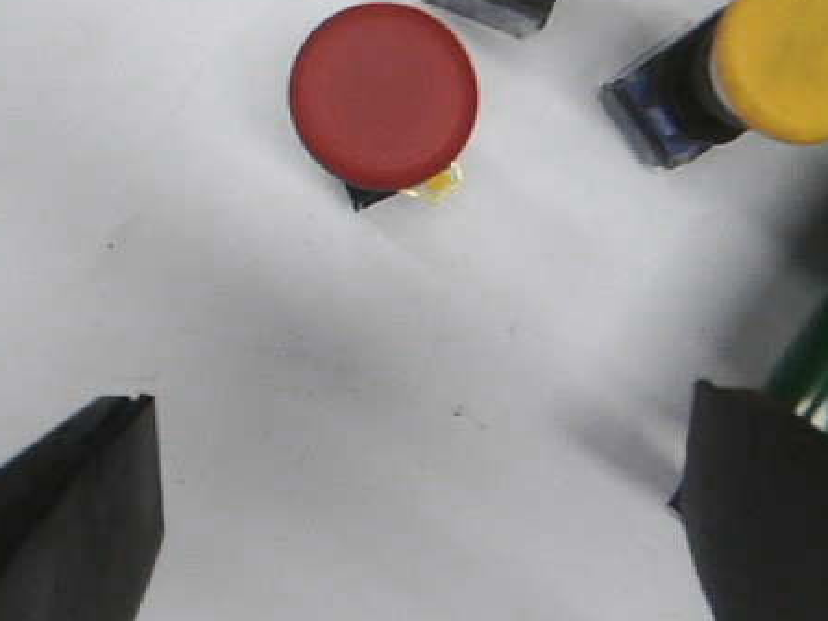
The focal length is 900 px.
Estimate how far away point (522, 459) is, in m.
0.263
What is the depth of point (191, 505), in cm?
25.2
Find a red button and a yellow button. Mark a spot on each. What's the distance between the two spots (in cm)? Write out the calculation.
Red button: pixel (381, 80), depth ≈ 18.0 cm
Yellow button: pixel (801, 43), depth ≈ 19.0 cm
Gap in the image plane ≈ 8.8 cm
Depth gap = 19.0 − 18.0 = 1.0 cm
Straight-line distance = √(gap in the image plane² + depth gap²) = √(8.8² + 1.0²) = 8.9 cm
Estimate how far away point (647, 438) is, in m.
0.266
